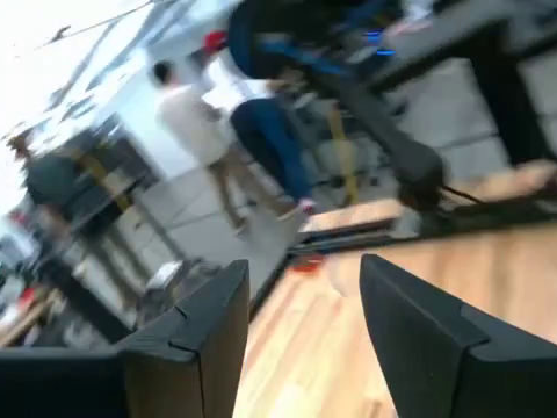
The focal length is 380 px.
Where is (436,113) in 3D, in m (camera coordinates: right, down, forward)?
(1.285, -0.777, 3.082)

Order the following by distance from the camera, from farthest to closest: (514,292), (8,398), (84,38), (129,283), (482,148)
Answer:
(84,38) → (129,283) → (482,148) → (514,292) → (8,398)

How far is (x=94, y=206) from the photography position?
8.934 ft

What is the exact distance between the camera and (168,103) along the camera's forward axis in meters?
2.866

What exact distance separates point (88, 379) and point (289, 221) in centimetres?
310.6

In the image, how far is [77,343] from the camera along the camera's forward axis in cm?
247.6

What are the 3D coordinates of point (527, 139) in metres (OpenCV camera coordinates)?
(0.609, -0.169, 0.929)

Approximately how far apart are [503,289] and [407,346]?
0.540 meters

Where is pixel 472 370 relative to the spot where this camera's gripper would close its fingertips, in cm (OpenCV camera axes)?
(2.2, 0.5, -5.2)

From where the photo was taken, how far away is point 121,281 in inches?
120.71

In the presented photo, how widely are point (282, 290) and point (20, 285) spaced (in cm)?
267.1

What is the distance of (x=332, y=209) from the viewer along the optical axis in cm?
278.5

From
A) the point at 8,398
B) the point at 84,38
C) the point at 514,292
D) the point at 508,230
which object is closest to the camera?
the point at 8,398

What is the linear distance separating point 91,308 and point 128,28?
10.706ft

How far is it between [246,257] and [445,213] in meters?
2.441

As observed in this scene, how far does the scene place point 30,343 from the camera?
232.3 cm

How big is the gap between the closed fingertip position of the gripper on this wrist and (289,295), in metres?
0.720

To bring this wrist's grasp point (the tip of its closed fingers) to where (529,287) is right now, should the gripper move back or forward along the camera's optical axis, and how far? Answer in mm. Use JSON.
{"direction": "forward", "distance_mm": 397}

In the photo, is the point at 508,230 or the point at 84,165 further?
the point at 84,165

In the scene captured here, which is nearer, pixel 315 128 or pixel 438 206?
pixel 438 206

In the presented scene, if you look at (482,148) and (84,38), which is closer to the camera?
(482,148)

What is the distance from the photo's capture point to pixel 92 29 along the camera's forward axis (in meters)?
3.731

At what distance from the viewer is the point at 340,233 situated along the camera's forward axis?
87.5 cm

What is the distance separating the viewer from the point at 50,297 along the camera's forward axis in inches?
85.50

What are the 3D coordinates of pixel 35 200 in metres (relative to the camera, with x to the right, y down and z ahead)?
(-1.689, -0.060, 2.548)

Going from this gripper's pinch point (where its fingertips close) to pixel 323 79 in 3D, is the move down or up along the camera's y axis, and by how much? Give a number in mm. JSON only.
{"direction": "up", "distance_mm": 247}

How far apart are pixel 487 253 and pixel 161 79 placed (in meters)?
2.799
